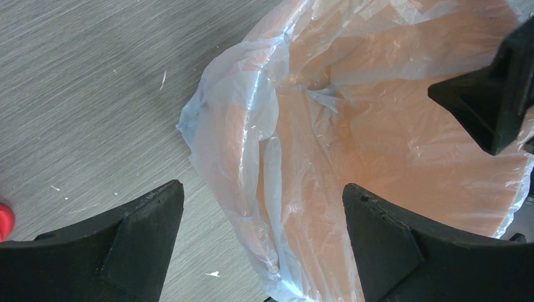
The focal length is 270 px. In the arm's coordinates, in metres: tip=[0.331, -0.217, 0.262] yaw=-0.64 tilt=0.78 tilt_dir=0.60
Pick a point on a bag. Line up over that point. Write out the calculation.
Bag: at (310, 117)
Where the gripper would land: (212, 142)
Offset right in the image ≈ 0.133 m
Offset up in the image ≈ 0.033 m
Image right, in the arm's axes = (cos(yaw), sin(yaw)) = (cos(-0.64), sin(-0.64)) = (0.802, -0.597)
Image up, in the arm's axes = (-sin(yaw), cos(yaw)) = (0.597, 0.802)
Move = offset right · image right + offset up · image up = 0.133 · (0.802, -0.597) + 0.033 · (0.597, 0.802) = (0.126, -0.053) m
Target = tip + move = (0.331, -0.217) + (0.126, -0.053) = (0.457, -0.270) m
Length of the move = √(0.126² + (-0.053)²) = 0.137 m
Lined up before moving (within 0.02 m)? 0.137 ≥ 0.02, so no
